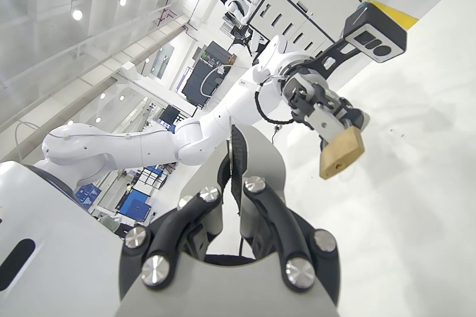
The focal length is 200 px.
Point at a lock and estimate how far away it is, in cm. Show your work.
Location: (343, 150)
Edge pixels: (319, 169), (361, 135)
Span in the image = √((361 - 319)² + (169 - 135)²) = 54 px
Actual span ≈ 4.7 cm
Depth = focal length × actual span / span in the image = 200 × 4.7 / 54 = 17.4 cm
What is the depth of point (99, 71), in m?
4.36
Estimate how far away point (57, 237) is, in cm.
28.8
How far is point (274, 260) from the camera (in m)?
0.06
